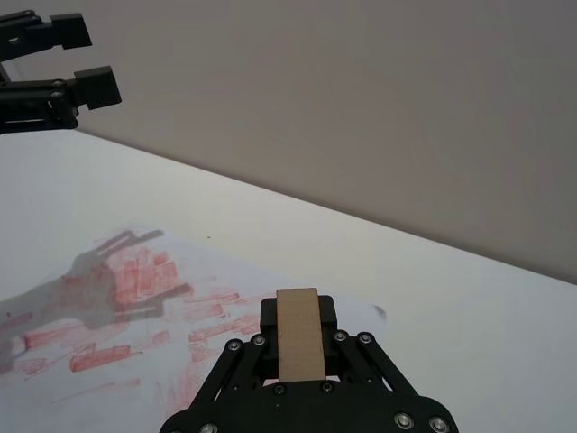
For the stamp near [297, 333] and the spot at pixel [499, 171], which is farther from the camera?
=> spot at pixel [499, 171]
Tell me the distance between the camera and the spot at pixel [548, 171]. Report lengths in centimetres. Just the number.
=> 31.4
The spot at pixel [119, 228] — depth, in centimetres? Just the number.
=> 38.1
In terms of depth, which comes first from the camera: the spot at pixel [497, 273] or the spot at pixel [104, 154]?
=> spot at pixel [497, 273]
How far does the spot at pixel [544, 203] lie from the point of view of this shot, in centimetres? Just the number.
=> 32.9
